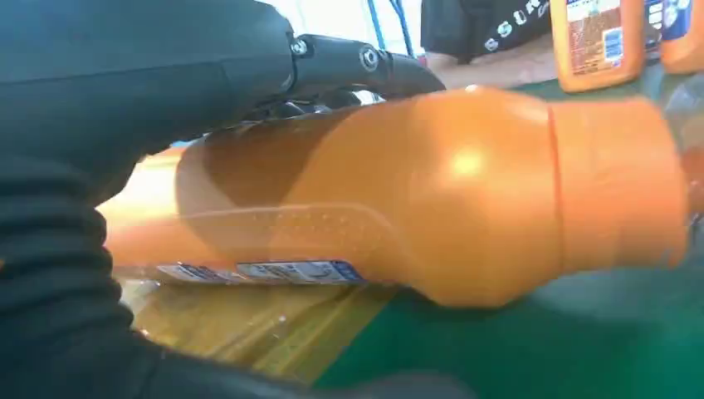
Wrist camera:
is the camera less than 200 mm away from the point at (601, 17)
No
